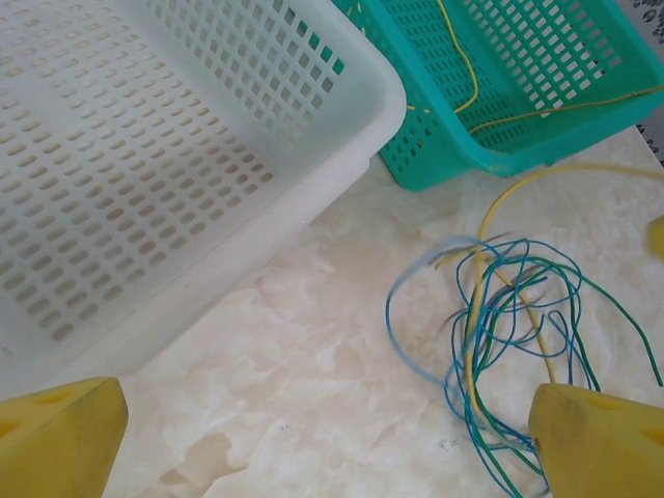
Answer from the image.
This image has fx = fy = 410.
Operator: Please give distance of the spot at x=371, y=89 from the spot at x=604, y=372. Use centimetres.
Robot: around 31.1 centimetres
Operator: Please give distance of the spot at x=157, y=379 from the spot at x=629, y=384. Use centimetres.
Robot: around 38.0 centimetres
Operator: Please give distance of the spot at x=34, y=187 from the spot at x=634, y=354. Use centimetres.
Robot: around 48.6 centimetres
Operator: Along the camera's optical axis, how much farther is the spot at x=634, y=354 than the spot at x=371, y=89? Use centimetres.
Robot: around 13.7 centimetres
